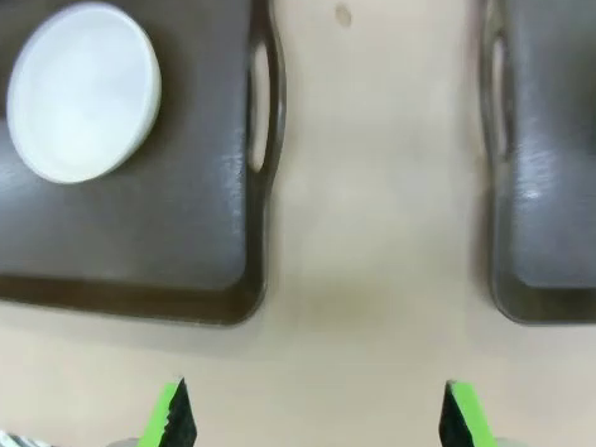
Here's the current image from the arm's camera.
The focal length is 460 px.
(1) Estimate the distance from the camera to the spot at pixel <152, 239>. Give it in centimeters.
Solution: about 32 cm
(2) What's the distance from my viewpoint to the spot at pixel <49, 443> (centimeters)?
Solution: about 37 cm
(3) Tell me how far into the scene the spot at pixel <571, 387> sits, measured from the camera. Give it in centimeters.
Solution: about 29 cm
(4) 69 cm — is the spot at pixel <399, 44> closer than that to the camera? (Y/N)
Solution: Y
(5) What depth would a depth sensor at the camera report for the spot at pixel <325, 29> (centimeters)?
Solution: about 29 cm
(6) Next, the distance between the spot at pixel <399, 44> and the spot at pixel <243, 368>. Give it in centimeters.
Solution: about 25 cm
(7) Which sits further from the lens, the spot at pixel <243, 368> or the spot at pixel <59, 164>?
Solution: the spot at pixel <243, 368>
